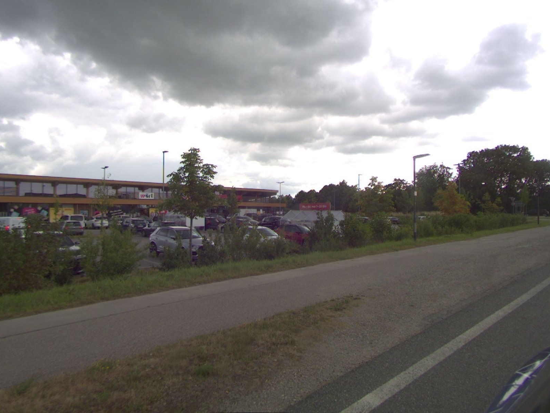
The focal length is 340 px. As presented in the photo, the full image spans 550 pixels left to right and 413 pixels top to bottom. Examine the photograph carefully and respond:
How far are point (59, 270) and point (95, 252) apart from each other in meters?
1.14

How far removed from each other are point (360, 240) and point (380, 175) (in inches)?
294

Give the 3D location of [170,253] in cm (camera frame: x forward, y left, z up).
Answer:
(1159, 361, -155)

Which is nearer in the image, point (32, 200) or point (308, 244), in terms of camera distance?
point (308, 244)

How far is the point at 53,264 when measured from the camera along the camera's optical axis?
1024 centimetres

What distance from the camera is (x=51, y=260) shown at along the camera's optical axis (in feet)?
33.5

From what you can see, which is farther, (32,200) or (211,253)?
(32,200)

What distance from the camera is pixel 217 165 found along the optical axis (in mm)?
13496

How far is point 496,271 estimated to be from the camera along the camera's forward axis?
8351 millimetres

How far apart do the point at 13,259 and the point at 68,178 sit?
2455 inches

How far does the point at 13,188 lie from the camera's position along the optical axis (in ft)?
188

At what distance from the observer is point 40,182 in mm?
60172

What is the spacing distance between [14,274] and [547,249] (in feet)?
55.1

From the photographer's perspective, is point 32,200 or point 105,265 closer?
point 105,265

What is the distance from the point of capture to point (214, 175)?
1378 centimetres

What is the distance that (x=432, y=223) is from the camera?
80.4 ft

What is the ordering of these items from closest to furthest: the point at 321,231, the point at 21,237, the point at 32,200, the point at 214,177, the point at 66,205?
1. the point at 21,237
2. the point at 214,177
3. the point at 321,231
4. the point at 32,200
5. the point at 66,205

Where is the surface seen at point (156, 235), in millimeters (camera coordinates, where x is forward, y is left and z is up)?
(17892, 6360, -1509)

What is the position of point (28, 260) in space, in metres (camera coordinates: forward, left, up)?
(8.38, 6.34, -1.32)

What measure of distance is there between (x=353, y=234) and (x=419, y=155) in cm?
493

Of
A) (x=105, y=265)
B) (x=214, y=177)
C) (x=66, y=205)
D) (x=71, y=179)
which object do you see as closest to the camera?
(x=105, y=265)

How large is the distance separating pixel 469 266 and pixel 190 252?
30.7ft

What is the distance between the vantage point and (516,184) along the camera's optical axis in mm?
83321
